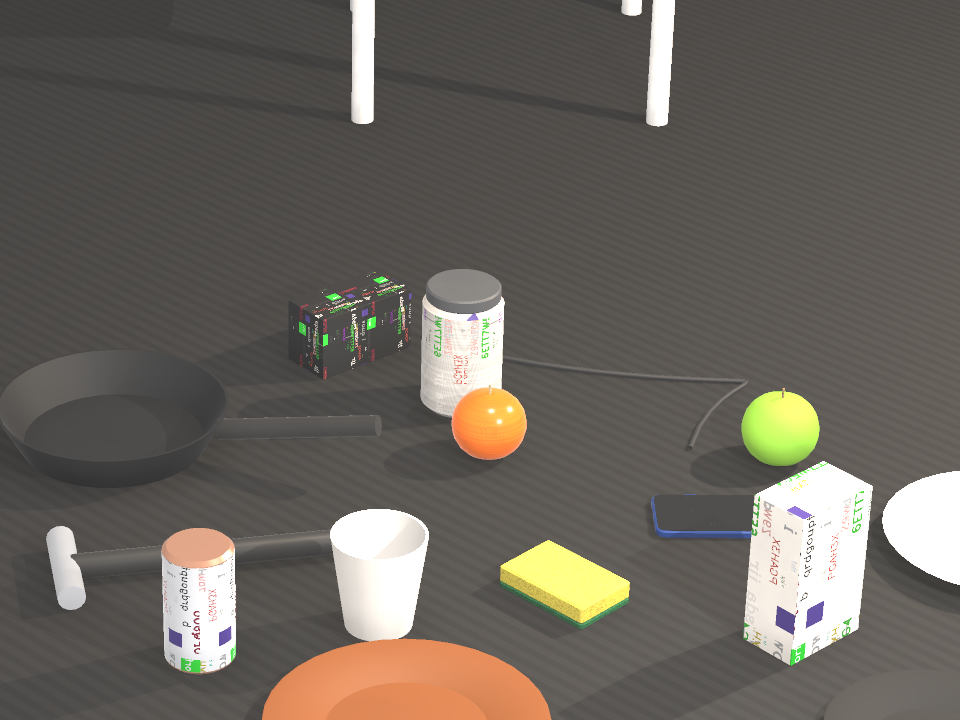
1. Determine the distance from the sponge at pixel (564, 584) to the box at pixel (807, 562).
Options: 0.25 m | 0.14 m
0.25 m
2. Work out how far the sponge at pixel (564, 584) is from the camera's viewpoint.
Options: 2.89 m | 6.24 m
2.89 m
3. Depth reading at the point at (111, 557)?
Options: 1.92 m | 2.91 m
2.91 m
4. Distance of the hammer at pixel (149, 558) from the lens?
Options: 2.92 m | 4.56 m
2.92 m
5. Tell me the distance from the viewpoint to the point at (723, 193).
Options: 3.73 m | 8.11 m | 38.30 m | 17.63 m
3.73 m
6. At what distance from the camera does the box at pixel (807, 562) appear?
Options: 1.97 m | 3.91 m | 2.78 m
2.78 m
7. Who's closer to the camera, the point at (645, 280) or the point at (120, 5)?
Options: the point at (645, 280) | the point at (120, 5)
the point at (645, 280)
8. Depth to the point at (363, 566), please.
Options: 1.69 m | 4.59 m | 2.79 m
2.79 m
